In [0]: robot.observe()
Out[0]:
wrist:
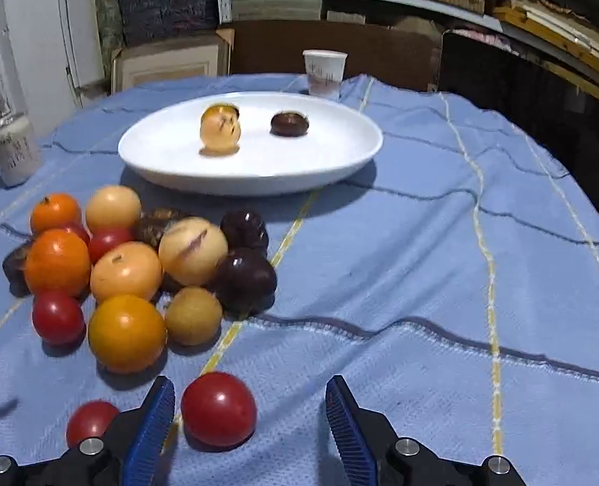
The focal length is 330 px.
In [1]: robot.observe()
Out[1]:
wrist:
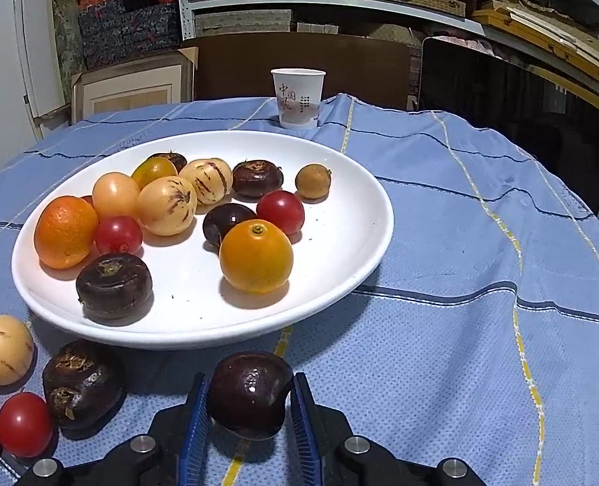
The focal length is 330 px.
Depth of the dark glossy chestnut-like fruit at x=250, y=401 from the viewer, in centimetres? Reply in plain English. I'd estimate 9.8 centimeters.
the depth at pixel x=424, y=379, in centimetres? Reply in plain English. It's 14.2 centimeters away.
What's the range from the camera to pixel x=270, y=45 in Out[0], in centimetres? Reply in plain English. It's about 123.8 centimeters away.
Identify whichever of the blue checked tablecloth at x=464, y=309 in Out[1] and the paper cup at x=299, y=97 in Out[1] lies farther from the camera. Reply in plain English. The paper cup, it's more distant.
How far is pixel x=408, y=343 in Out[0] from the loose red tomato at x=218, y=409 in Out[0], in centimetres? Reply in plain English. I'd say 9.9 centimeters.
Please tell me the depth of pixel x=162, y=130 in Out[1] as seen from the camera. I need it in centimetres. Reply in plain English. It's about 45.5 centimeters away.
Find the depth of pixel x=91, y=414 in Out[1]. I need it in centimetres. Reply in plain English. 10.2 centimeters or so.
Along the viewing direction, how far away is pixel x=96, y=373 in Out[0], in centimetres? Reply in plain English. Depth: 13.4 centimeters.
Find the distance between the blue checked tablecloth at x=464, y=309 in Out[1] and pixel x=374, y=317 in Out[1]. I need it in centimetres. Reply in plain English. Around 5.9 centimeters, point to point.
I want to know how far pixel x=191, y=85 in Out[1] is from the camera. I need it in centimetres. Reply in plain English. Roughly 117.6 centimeters from the viewpoint.
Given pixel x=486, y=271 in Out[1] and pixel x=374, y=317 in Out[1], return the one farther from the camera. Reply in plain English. Pixel x=486, y=271 in Out[1] is further.
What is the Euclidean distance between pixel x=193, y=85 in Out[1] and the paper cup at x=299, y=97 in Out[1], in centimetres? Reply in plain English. I get 98.6 centimeters.
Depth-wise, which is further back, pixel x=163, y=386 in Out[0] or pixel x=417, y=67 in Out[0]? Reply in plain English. The more distant is pixel x=417, y=67 in Out[0].
